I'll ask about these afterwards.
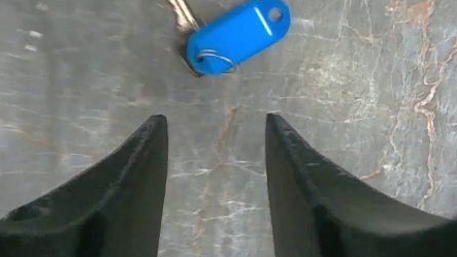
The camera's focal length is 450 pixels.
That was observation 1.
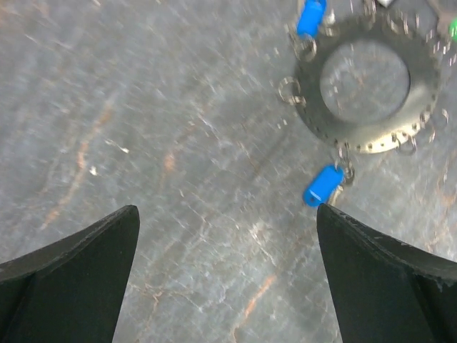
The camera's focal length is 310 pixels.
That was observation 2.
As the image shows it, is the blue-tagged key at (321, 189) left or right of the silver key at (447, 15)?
left
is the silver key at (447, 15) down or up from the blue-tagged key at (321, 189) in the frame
up
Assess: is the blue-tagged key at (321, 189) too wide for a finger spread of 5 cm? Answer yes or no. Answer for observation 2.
no
